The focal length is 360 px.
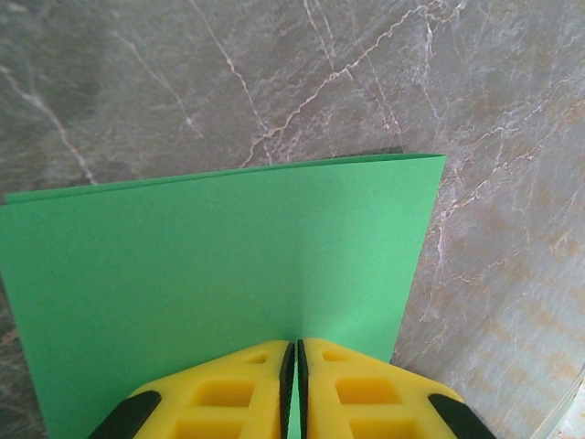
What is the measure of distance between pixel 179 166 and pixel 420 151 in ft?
0.221

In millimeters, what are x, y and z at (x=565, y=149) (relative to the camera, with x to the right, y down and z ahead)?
(131, -33, 168)

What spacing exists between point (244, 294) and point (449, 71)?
0.254 feet

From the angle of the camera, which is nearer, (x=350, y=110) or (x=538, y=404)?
(x=350, y=110)

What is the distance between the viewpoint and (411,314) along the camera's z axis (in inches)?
5.08

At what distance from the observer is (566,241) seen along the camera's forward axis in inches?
8.94

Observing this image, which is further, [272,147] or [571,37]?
[571,37]

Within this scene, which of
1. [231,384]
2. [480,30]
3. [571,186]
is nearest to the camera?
[231,384]

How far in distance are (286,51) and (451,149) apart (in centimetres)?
6.6

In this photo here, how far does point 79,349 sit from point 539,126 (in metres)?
0.168

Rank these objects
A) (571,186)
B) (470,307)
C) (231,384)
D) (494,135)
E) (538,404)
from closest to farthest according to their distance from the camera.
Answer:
(231,384), (494,135), (470,307), (571,186), (538,404)

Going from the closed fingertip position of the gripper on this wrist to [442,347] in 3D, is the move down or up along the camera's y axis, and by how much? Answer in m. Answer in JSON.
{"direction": "down", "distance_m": 0.022}

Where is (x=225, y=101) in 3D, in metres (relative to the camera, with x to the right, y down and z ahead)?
(-0.011, -0.020, 0.060)

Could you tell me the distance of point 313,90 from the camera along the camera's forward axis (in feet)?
0.230

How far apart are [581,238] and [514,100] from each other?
0.190 meters

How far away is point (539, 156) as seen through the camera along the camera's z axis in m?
0.152

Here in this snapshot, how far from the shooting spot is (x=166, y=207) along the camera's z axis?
0.058 m

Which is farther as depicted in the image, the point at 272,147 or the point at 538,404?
the point at 538,404

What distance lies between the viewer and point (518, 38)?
0.358ft

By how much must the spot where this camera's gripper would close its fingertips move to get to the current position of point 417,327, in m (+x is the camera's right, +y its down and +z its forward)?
(0.048, 0.006, 0.042)

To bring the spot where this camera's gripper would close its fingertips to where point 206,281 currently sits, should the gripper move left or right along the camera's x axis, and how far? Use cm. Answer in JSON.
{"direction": "left", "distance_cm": 1.7}

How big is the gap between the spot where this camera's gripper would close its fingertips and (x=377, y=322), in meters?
0.030

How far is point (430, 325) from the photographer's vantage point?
14.2 cm

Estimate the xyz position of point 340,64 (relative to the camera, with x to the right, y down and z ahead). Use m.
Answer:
(0.011, -0.031, 0.072)

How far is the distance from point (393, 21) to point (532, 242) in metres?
0.161

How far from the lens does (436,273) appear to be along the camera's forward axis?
5.11 inches

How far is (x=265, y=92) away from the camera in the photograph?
0.064 metres
